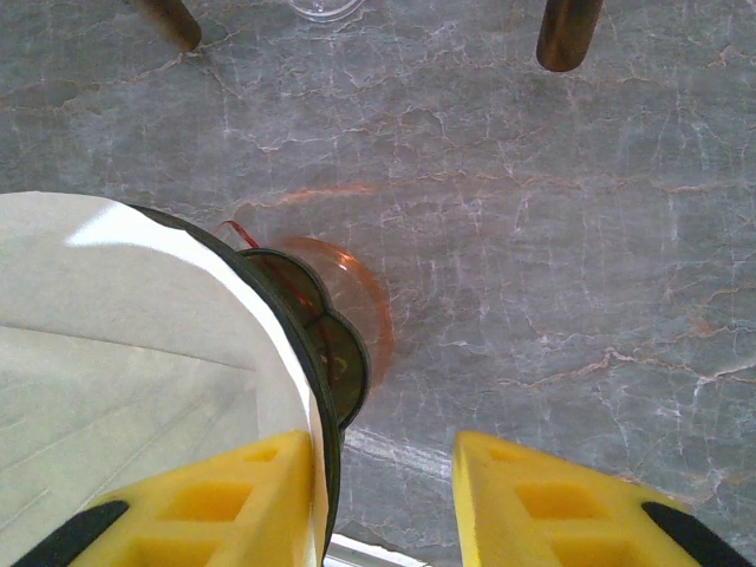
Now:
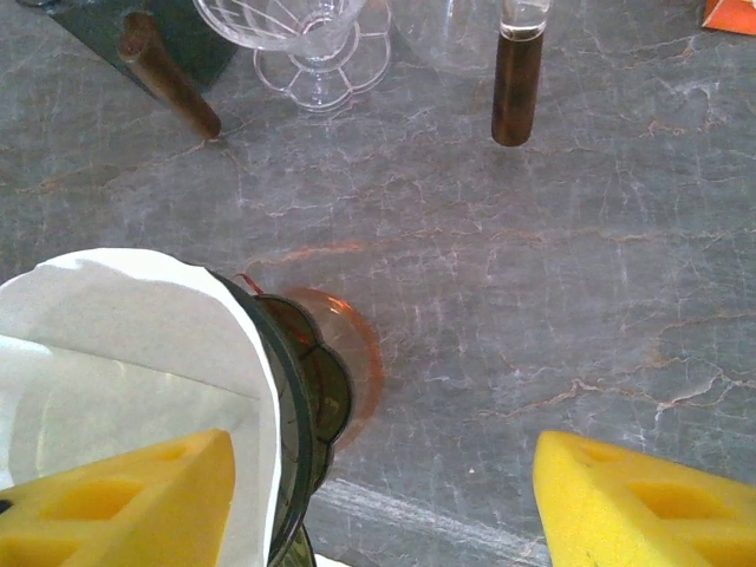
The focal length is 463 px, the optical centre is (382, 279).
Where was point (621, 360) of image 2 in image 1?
[662, 329]
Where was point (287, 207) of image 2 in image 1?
[283, 140]
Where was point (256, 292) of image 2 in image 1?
[249, 244]
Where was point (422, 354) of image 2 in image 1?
[437, 316]
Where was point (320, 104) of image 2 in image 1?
[322, 12]
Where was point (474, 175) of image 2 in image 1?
[506, 107]
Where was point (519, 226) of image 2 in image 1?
[556, 171]
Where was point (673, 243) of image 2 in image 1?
[735, 197]
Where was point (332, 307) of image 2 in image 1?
[337, 261]
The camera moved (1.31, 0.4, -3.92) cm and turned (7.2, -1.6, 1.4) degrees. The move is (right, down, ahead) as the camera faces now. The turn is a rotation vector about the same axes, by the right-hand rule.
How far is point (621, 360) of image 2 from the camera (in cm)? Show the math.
Match in image 1: (662, 329)
Lens distortion: small
Without the rotation = (662, 329) rotated by (-7.2, 1.6, -1.4) degrees = (688, 383)
Parallax in x = 688 - 621 = 67 px
Pixels from centre = 688 - 382 = 306 px
Depth = (focal length * move right - pixels from centre * move ahead) / parallax = (463 * 1.31 - 306 * (-3.92)) / 67 = (606.53 - (-1199.52)) / 67 = 1806.05 / 67 = 27.0 cm
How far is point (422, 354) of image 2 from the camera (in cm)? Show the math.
Match in image 1: (437, 316)
Lens distortion: small
Without the rotation = (437, 316) rotated by (-7.2, 1.6, -1.4) degrees = (453, 374)
Parallax in x = 453 - 422 = 31 px
Pixels from centre = 453 - 382 = 71 px
Depth = (focal length * move right - pixels from centre * move ahead) / parallax = (463 * 1.31 - 71 * (-3.92)) / 31 = (606.53 - (-278.32)) / 31 = 884.85 / 31 = 28.5 cm
